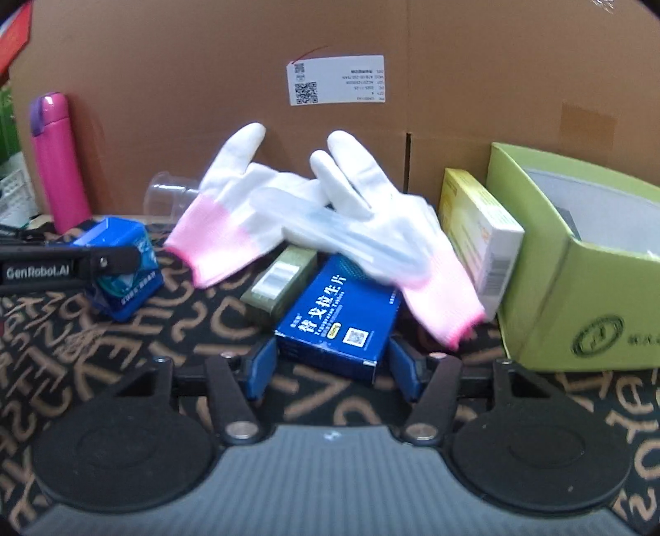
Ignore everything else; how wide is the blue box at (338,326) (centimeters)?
Approximately 5.4 cm.
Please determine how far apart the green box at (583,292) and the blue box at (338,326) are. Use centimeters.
Approximately 12.5 cm.
